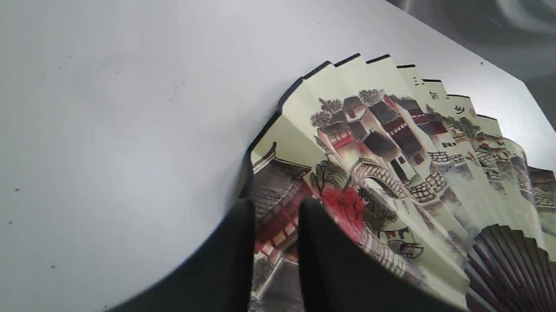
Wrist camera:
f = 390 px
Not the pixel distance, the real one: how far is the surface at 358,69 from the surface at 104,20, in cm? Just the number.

24

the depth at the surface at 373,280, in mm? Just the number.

71

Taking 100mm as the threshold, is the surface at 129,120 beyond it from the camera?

yes

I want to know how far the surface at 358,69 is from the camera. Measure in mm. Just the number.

388

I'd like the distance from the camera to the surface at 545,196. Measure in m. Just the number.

0.50

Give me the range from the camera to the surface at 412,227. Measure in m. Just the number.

0.29

